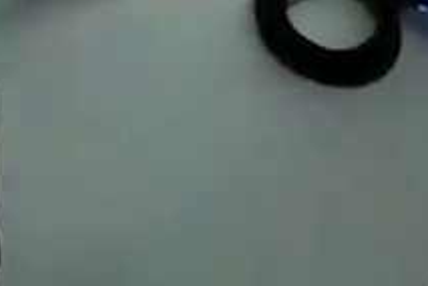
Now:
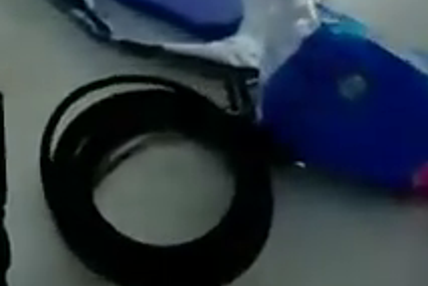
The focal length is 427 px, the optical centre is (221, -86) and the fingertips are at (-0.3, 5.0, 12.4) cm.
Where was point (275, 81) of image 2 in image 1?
out of view
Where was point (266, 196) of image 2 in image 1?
[396, 32]
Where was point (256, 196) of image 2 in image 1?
[389, 32]
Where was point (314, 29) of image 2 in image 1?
out of view
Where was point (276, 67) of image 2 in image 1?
out of view
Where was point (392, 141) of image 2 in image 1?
out of view
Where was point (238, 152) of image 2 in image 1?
[377, 2]
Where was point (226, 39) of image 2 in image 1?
out of view
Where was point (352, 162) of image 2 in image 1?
out of view
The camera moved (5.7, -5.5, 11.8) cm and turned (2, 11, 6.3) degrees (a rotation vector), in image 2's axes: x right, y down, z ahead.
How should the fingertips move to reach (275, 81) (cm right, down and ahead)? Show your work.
In image 1: out of view, so can't triangulate
Estimated depth ~ 18.3 cm
Right of the camera ~ 2.4 cm
Down from the camera ~ 7.6 cm
From the fingertips = (right, down, depth) - fingertips = (2.4, 7.6, 18.3) - (-0.3, 5.0, 12.4) = (2.7, 2.6, 5.9) cm
Would the fingertips close on that exact spot? no
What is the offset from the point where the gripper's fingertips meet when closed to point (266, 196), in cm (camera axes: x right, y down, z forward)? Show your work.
In image 1: (396, 32)
Lens distortion: too large to triangulate
Estimated depth ~ 17.1 cm
Right of the camera ~ 2.1 cm
Down from the camera ~ 13.4 cm
From the fingertips = (right, down, depth) - fingertips = (2.1, 13.4, 17.1) - (-0.3, 5.0, 12.4) = (2.4, 8.4, 4.7) cm
Would the fingertips close on that exact spot? no
